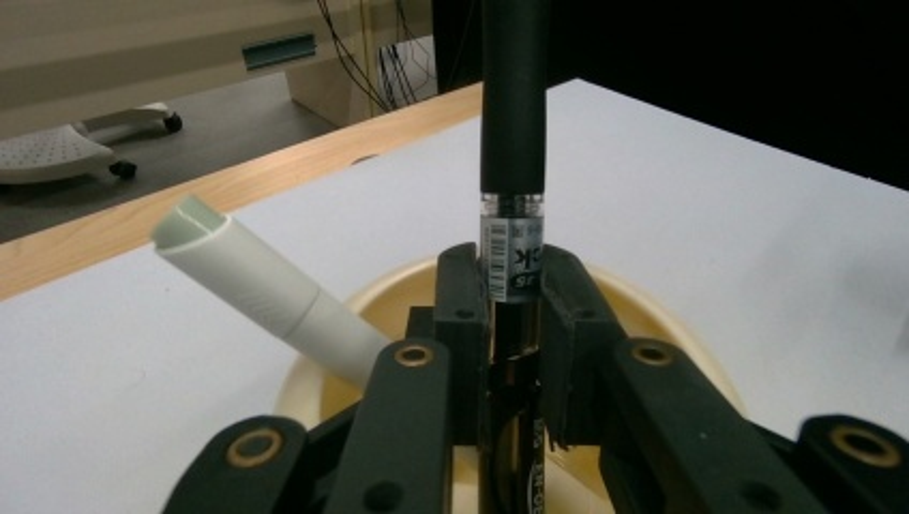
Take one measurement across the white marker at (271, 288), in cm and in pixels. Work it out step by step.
Physical span ≈ 1.2 cm
Edges: (251, 318), (290, 262)
Span in pixels = √((290 - 251)² + (318 - 262)²) = 68 px
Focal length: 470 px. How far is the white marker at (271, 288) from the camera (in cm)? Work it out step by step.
Depth = focal length × physical span / span in pixels = 470 × 1.2 / 68 = 8.3 cm
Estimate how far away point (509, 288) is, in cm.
8.7
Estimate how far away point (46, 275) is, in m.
0.288
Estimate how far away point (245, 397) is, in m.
0.203
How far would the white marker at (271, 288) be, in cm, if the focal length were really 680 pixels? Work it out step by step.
Depth = focal length × physical span / span in pixels = 680 × 1.2 / 68 = 12.0 cm
